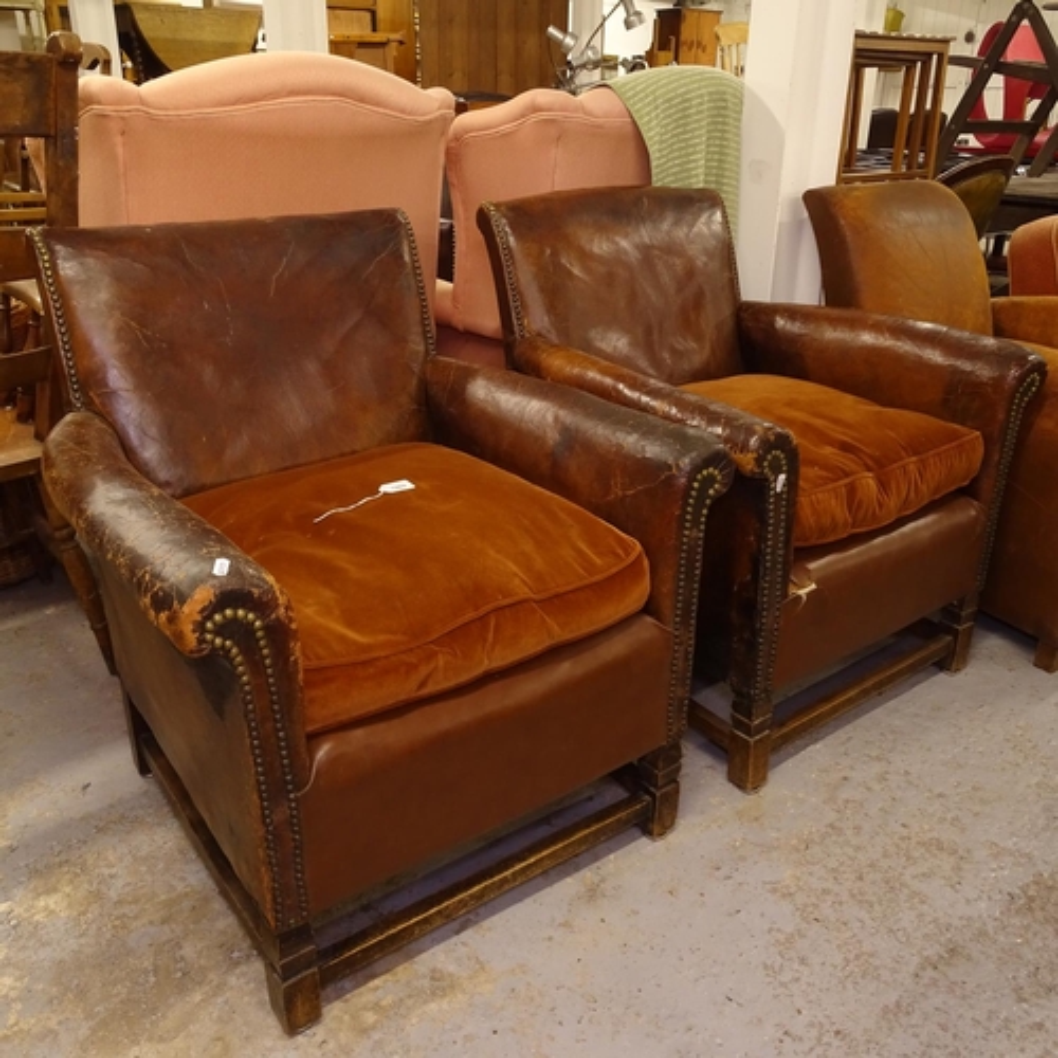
Longest visible extent of the orange velvet seat cushion at pixel (426,572)?
[A] 0.60 m
[B] 1.62 m
[C] 0.98 m
Answer: A
Exceeds 0.068 m in width: the rolled leather arm at pixel (593,464)?
[A] Yes
[B] No
Answer: A
Before I pick it up, is the brown leather club chair at pixel (365,572) wider than 0.5 m?
[A] Yes
[B] No
Answer: A
Guess how far the orange velvet seat cushion at pixel (426,572) is from the lens.
[A] 10.93 m
[B] 1.87 m
[C] 3.37 m
[D] 6.07 m
Answer: B
